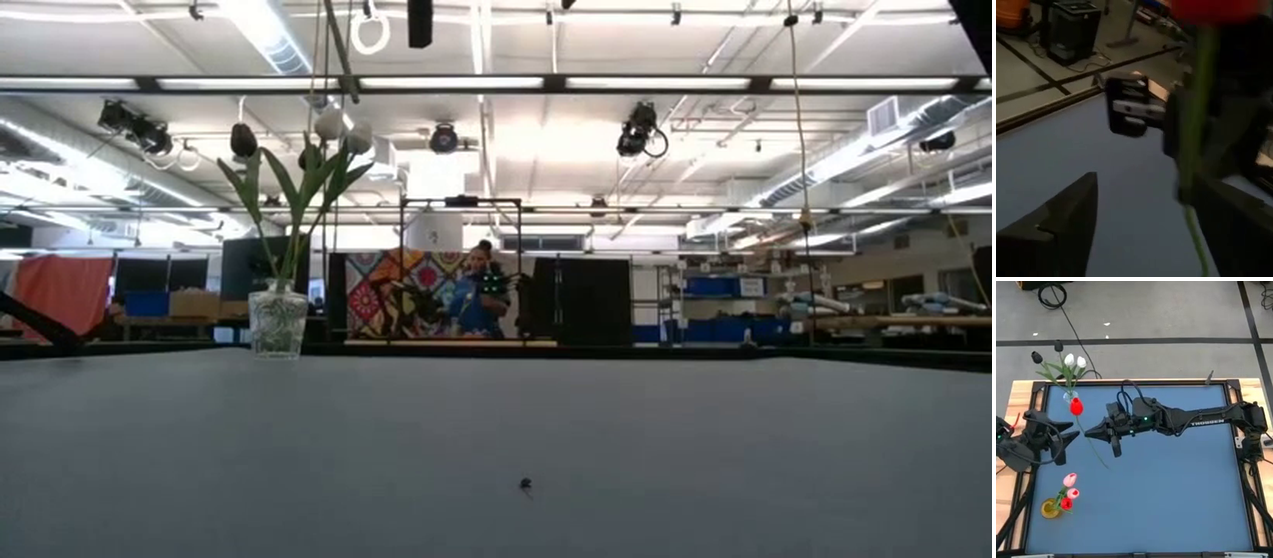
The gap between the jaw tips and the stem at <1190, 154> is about 4.7 cm.
